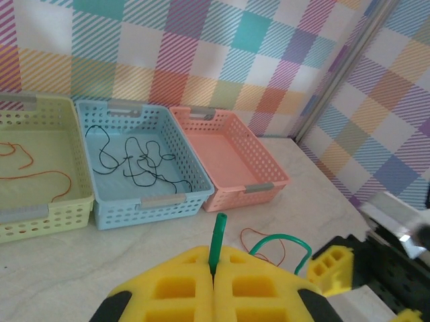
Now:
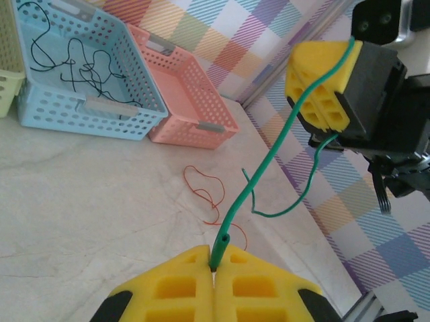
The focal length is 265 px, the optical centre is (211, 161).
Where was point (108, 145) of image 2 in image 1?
[168, 227]
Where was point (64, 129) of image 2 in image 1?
[130, 223]
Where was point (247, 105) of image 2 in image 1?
[300, 138]
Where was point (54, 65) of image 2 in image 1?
[117, 164]
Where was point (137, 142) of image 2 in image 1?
[193, 217]
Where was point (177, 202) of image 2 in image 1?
hidden
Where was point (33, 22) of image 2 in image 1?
[99, 131]
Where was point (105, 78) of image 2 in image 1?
[158, 162]
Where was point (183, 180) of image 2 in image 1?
[240, 245]
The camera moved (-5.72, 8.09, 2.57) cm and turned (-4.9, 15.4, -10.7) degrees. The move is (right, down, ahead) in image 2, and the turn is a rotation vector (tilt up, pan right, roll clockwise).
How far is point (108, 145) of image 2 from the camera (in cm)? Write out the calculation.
Same point in image 1: (168, 227)
Lens distortion: small
With the camera's turn undone = (168, 227) rotated by (4.9, -15.4, 10.7) degrees = (81, 192)
Shift in y = 192 - 145 = 47 px
Pixels from centre = 192 - 161 = 31 px
Depth = (focal length × move down - pixels from centre × move ahead) / shift = (265 × 8.09 - 31 × 2.57) / 47 = (2143.85 - 79.67) / 47 = 2064.18 / 47 = 43.9 cm
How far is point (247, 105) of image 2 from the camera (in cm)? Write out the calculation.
Same point in image 1: (300, 138)
Lens distortion: small
With the camera's turn undone = (300, 138) rotated by (4.9, -15.4, 10.7) degrees = (231, 127)
Shift in y = 127 - 105 = 22 px
Pixels from centre = 127 - 161 = -34 px
Depth = (focal length × move down - pixels from centre × move ahead) / shift = (265 × 8.09 - (-34) × 2.57) / 22 = (2143.85 - (-87.38)) / 22 = 2231.23 / 22 = 101.4 cm
